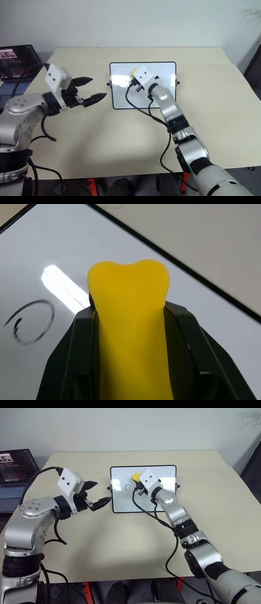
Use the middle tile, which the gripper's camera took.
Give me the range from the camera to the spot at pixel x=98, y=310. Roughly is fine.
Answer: 9 centimetres
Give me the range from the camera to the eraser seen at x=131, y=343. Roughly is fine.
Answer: 9 centimetres
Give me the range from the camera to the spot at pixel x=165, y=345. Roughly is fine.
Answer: 9 centimetres
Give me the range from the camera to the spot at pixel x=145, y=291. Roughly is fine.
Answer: 10 centimetres
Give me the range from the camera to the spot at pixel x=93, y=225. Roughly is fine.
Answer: 15 centimetres
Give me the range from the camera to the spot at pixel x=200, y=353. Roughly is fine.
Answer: 7 centimetres
